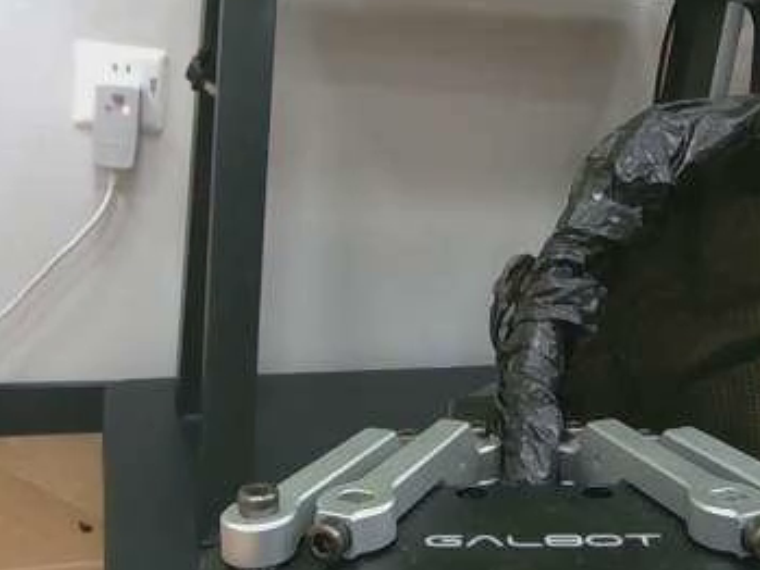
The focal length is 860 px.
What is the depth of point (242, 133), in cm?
66.0
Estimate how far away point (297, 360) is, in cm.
103.4
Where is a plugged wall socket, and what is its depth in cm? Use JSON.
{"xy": [92, 81], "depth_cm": 86.9}
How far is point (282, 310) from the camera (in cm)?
101.0
